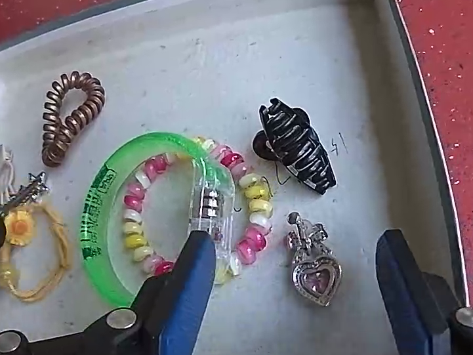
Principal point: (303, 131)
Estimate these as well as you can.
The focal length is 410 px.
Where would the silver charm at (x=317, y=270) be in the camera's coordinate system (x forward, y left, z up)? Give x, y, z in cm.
(14.1, -0.9, -4.7)
